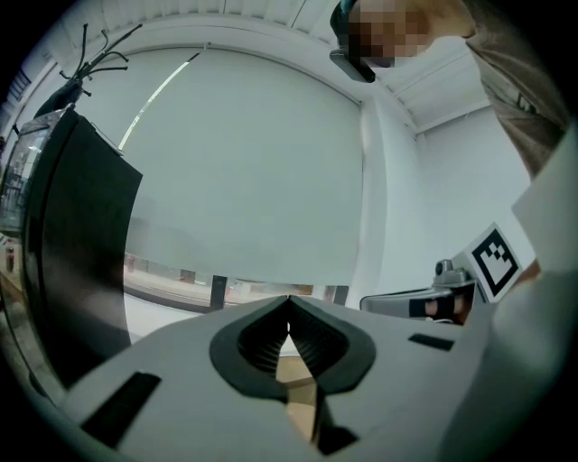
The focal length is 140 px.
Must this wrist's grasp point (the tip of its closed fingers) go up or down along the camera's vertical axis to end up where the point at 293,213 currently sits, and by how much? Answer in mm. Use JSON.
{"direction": "up", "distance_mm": 150}

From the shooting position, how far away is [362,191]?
0.99 metres

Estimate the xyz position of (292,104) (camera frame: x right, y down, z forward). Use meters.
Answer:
(0.025, -0.938, 0.795)

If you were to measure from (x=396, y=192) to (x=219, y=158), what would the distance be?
1.24m

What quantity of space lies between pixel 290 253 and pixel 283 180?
1.376ft

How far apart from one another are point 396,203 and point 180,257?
1.41 meters

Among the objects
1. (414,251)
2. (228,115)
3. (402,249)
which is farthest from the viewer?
(414,251)

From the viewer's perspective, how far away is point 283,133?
0.76m

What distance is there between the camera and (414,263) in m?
0.98

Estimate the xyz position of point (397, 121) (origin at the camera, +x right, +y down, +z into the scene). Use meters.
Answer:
(1.288, -1.294, 1.087)

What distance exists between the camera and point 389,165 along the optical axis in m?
0.87

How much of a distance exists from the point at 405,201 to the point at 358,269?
0.71 metres

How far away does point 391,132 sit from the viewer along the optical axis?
965 millimetres

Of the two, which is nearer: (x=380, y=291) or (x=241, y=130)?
(x=241, y=130)

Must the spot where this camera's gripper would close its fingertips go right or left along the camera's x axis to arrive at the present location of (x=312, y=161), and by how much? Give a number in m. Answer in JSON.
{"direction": "right", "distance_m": 0.150}

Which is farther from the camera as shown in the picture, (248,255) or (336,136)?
(336,136)

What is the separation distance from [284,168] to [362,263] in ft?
2.72

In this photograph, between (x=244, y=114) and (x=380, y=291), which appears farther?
(x=380, y=291)

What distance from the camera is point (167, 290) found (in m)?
0.67

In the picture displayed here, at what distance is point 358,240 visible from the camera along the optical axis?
948 millimetres

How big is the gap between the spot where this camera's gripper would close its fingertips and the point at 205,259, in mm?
647

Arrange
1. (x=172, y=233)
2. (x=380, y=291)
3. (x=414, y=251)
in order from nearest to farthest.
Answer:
1. (x=172, y=233)
2. (x=380, y=291)
3. (x=414, y=251)

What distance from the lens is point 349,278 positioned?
905mm

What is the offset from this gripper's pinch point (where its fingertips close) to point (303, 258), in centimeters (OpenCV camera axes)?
(8.0, 11.1, 67.2)

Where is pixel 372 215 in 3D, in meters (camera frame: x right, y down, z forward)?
(0.609, -0.111, 0.898)

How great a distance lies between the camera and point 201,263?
23.25 inches

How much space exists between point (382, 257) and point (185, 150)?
52.21 inches
